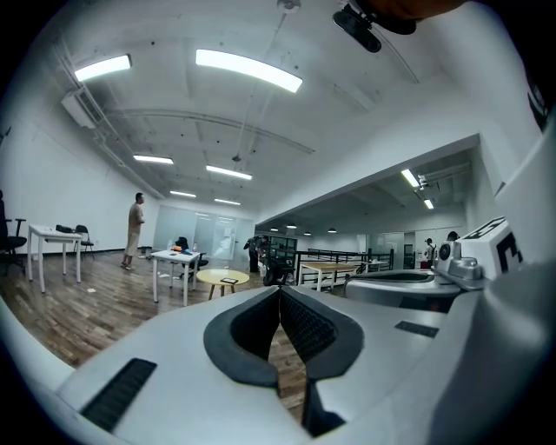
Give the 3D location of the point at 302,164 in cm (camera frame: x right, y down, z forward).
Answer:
(63.9, -156.2, 336.3)

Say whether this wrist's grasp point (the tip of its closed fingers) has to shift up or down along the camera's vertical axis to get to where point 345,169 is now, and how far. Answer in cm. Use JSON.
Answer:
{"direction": "up", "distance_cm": 93.5}

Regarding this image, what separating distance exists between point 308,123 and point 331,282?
403.5 centimetres

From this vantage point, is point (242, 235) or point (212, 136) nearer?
point (212, 136)

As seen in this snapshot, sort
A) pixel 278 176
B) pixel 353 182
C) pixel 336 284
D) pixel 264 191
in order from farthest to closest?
pixel 264 191 → pixel 278 176 → pixel 336 284 → pixel 353 182

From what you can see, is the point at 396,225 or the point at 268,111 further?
the point at 396,225

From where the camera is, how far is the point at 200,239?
19.588ft

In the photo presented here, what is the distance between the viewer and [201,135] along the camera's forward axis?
2.810m

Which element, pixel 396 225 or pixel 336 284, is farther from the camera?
pixel 396 225

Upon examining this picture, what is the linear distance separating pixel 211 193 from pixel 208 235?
7.114 feet

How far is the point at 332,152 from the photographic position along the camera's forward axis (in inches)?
91.67

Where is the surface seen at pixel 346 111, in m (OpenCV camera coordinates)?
(1.238, -2.047, 1.844)

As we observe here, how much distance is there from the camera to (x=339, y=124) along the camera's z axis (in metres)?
2.178

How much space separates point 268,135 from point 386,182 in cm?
408.2

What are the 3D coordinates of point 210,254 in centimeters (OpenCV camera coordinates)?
(-345.0, 161.7, 608.7)

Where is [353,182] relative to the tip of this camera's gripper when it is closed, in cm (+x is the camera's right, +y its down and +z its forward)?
(113.5, -66.1, 172.1)

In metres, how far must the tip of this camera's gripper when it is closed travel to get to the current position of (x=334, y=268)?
2.860

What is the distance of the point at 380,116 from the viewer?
1340 millimetres

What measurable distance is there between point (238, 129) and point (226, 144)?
0.827 meters

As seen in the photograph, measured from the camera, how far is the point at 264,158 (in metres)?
3.803

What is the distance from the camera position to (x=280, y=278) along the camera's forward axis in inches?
90.16

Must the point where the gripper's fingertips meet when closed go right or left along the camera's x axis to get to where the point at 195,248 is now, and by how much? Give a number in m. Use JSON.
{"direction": "left", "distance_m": 1.648}

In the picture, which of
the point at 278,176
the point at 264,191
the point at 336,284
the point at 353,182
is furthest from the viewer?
the point at 264,191

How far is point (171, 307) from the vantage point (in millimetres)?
1475

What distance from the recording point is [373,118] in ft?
4.829

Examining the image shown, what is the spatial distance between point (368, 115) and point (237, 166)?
4070mm

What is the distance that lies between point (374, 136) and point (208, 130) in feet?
11.673
